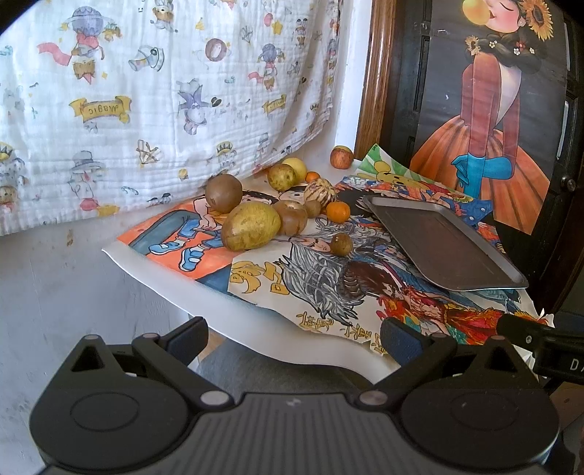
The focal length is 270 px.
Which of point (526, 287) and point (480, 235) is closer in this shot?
point (526, 287)

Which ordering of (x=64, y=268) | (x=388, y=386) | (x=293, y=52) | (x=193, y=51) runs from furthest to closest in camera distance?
(x=293, y=52) → (x=193, y=51) → (x=64, y=268) → (x=388, y=386)

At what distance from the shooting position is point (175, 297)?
8.98 inches

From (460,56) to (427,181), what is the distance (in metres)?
0.543

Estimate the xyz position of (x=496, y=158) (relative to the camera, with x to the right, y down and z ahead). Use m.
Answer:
(0.756, -0.353, 0.757)

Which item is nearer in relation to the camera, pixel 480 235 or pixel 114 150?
pixel 114 150

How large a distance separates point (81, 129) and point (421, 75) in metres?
1.041

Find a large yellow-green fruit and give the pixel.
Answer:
(250, 226)

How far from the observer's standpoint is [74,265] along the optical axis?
240 mm

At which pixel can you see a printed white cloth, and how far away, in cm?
[146, 109], 23.9 cm

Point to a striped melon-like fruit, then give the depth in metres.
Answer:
[319, 190], 0.408 metres

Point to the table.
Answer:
(255, 329)

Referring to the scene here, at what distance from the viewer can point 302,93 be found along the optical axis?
526mm

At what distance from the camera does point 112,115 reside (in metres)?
0.206

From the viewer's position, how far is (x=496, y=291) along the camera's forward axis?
0.286 m

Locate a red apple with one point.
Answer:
(341,157)

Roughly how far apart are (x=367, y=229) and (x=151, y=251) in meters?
0.301

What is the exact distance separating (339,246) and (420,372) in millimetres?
244

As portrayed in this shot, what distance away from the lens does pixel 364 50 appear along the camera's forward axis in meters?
0.641

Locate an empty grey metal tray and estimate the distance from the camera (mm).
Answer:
(445, 244), 386 mm

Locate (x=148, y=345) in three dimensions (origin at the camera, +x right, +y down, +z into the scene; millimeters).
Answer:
(-51, 32, 81)

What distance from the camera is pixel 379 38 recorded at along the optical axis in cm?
59.9

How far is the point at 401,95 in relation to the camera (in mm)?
837
